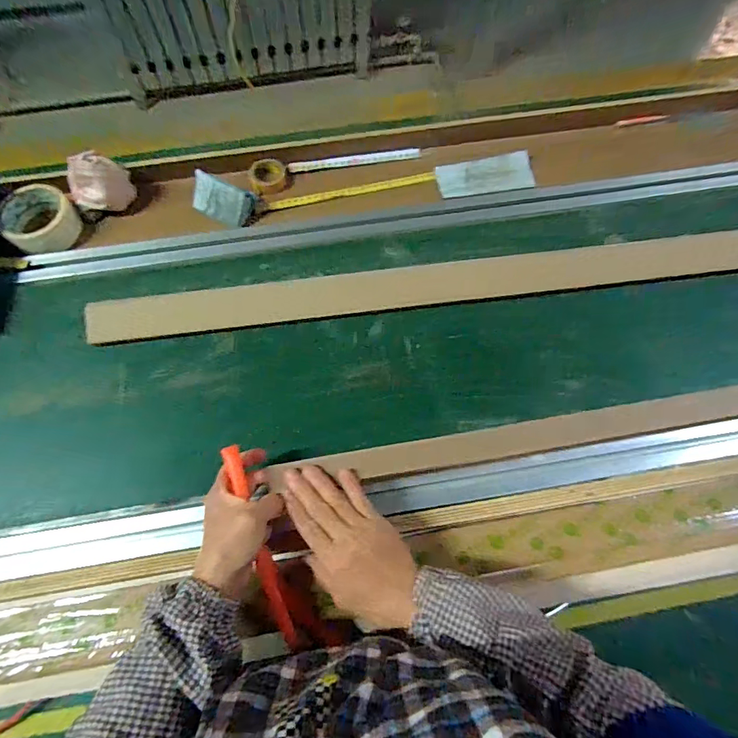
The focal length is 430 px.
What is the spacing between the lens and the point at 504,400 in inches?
21.34

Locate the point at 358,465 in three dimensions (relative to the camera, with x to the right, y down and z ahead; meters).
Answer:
(-0.011, 0.098, 0.437)

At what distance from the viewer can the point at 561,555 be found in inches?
18.19

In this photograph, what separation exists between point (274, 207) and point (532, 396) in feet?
1.451

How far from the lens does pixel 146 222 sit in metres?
0.643

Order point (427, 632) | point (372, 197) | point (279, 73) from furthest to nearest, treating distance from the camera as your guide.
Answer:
point (279, 73) > point (372, 197) > point (427, 632)

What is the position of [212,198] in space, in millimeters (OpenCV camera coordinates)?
(-220, -240, 607)

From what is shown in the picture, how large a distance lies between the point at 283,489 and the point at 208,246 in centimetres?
36.9

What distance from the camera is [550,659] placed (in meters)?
0.321

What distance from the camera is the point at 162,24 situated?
0.722m

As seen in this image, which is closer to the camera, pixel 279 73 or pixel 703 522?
pixel 703 522

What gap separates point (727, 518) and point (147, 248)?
0.780 meters

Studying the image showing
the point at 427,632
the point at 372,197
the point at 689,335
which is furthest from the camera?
the point at 372,197

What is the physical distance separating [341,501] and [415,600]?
104 mm

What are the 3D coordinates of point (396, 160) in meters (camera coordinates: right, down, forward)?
(0.043, -0.327, 0.686)

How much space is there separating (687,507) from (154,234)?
78.2 centimetres

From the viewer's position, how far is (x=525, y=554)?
463mm

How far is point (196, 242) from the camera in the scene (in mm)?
601

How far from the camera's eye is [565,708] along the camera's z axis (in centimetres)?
29.9

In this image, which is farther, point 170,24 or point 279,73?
point 279,73

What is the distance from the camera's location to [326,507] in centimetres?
40.1

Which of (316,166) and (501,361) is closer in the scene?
(501,361)

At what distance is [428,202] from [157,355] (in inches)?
17.01
